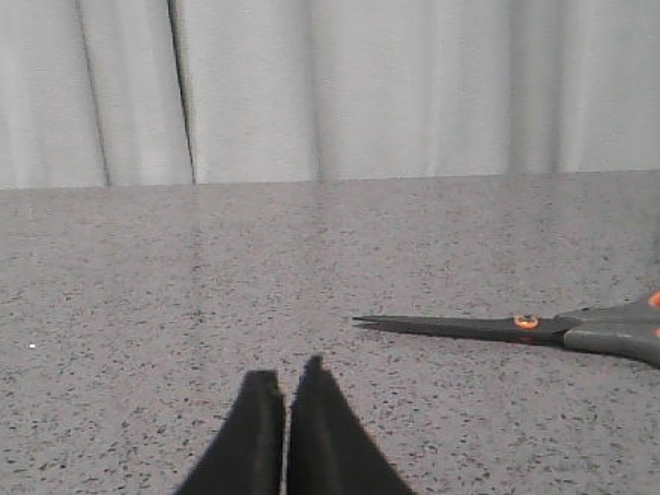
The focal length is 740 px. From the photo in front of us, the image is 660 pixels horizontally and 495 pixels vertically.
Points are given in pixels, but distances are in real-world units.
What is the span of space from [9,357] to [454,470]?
0.211 metres

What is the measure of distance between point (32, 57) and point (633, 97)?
47.6 centimetres

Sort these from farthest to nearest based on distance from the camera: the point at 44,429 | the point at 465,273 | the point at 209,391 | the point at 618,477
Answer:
the point at 465,273 → the point at 209,391 → the point at 44,429 → the point at 618,477

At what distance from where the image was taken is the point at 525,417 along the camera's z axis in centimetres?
30.0

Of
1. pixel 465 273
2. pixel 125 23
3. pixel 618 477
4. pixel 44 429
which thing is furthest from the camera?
pixel 125 23

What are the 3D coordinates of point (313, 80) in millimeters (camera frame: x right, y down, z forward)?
(-13, -137, 602)

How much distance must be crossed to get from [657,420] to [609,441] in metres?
0.026

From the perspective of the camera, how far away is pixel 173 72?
1.907 ft

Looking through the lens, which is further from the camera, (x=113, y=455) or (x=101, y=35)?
(x=101, y=35)

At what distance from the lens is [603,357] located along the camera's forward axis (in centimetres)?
34.5

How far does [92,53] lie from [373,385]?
0.394 metres

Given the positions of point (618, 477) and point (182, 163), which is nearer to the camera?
point (618, 477)

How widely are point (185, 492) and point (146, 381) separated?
256 mm

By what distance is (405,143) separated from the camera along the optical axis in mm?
613

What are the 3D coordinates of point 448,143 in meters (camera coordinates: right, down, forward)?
(0.096, -0.084, 0.602)

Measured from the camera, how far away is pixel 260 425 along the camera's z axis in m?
0.094

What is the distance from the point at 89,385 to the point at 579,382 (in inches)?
8.25

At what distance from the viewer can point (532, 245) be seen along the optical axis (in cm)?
47.2

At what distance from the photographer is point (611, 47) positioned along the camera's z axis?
0.579m

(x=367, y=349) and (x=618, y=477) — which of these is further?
(x=367, y=349)

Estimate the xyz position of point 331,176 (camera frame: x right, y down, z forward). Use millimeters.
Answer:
(1, -61, 642)

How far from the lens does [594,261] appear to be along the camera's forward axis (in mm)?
448

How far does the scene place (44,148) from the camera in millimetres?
592
